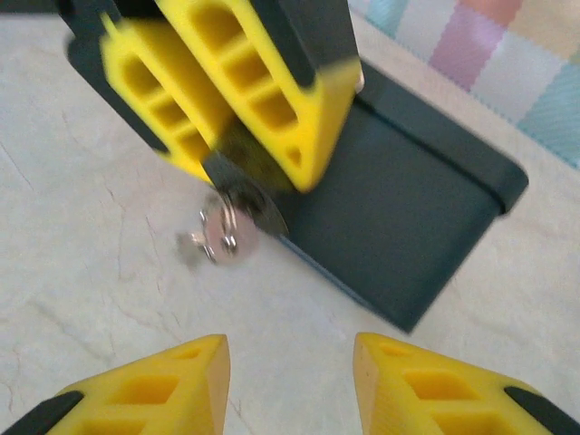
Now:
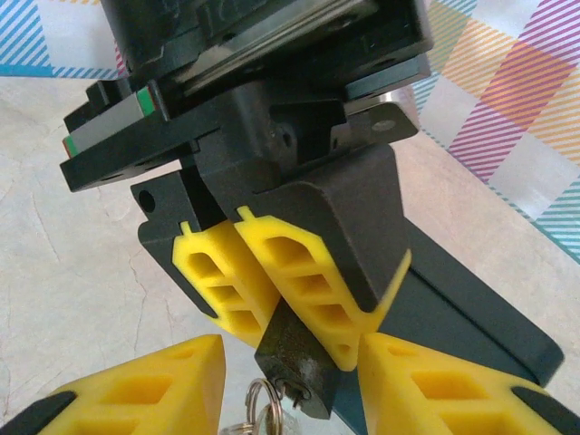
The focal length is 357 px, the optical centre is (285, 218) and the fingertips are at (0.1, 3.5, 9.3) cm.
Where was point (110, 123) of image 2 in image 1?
out of view
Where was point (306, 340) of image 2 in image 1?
[258, 155]
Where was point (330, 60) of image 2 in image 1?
out of view
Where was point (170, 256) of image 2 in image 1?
[103, 73]
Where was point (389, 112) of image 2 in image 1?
out of view
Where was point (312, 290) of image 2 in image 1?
[252, 82]
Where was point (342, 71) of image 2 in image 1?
out of view
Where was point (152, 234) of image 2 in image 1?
[79, 48]
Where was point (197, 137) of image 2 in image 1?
out of view
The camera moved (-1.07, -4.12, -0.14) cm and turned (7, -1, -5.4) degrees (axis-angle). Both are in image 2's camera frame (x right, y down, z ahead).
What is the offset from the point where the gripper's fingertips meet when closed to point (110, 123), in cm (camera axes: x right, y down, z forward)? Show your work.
Match in image 1: out of view, so can't triangulate
Estimated depth ~ 8.5 cm
Right of the camera = (x - centre x) * depth / focal length = (110 - 285) * 8.5 / 357 = -4.2 cm
Down from the camera = (y - centre y) * depth / focal length = (123 - 218) * 8.5 / 357 = -2.3 cm
Offset = (right, down, depth) - fingertips = (-4.2, -2.3, 8.5) - (0.1, 3.5, 9.3) = (-4.3, -5.8, -0.8) cm
Would the fingertips close on that exact spot? no
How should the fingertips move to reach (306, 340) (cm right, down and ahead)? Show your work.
Match in image 1: (258, 155)
Lens distortion: small
Without the rotation = (258, 155) rotated by (-7, 1, 5.4) degrees = (269, 197)
Disparity in y = 197 - 340 = -143 px
Pixels from centre = 197 - 218 = -21 px
Depth = (focal length * move down - pixels from centre * move ahead) / disparity = (357 * (-4.12) - (-21) * (-0.14)) / (-143) = (-1470.84 - 2.94) / (-143) = -1473.78 / (-143) = 10.3 cm
Right of the camera = (x - centre x) * depth / focal length = (306 - 285) * 10.3 / 357 = 0.6 cm
Down from the camera = (y - centre y) * depth / focal length = (340 - 218) * 10.3 / 357 = 3.5 cm
Offset = (right, down, depth) - fingertips = (0.6, 3.5, 10.3) - (0.1, 3.5, 9.3) = (0.5, 0.0, 1.0) cm
Would the fingertips close on that exact spot? maybe
